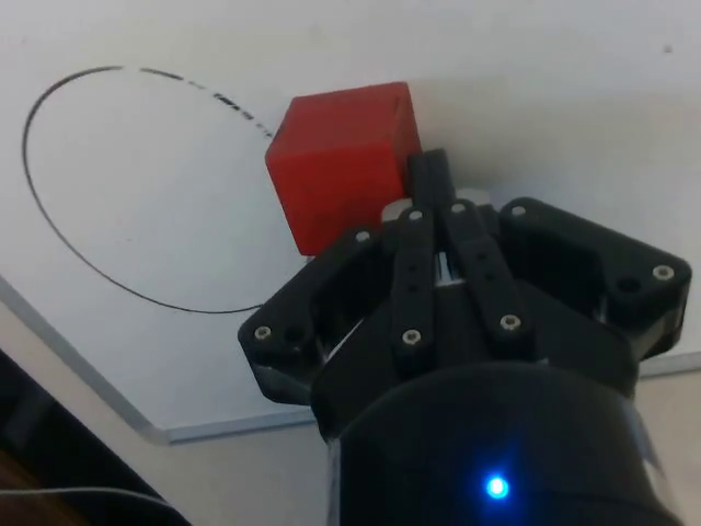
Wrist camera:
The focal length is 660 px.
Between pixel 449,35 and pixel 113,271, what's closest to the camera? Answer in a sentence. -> Pixel 449,35 and pixel 113,271 differ in depth, and the closer of them is pixel 449,35.
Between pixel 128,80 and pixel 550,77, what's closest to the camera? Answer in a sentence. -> Pixel 128,80 and pixel 550,77 differ in depth, and the closer of them is pixel 550,77.
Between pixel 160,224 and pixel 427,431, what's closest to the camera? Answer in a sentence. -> Pixel 160,224 and pixel 427,431 differ in depth, and the closer of them is pixel 427,431.
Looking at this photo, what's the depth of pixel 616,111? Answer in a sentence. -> Relative to the camera, pixel 616,111 sits at a depth of 26.3 centimeters.
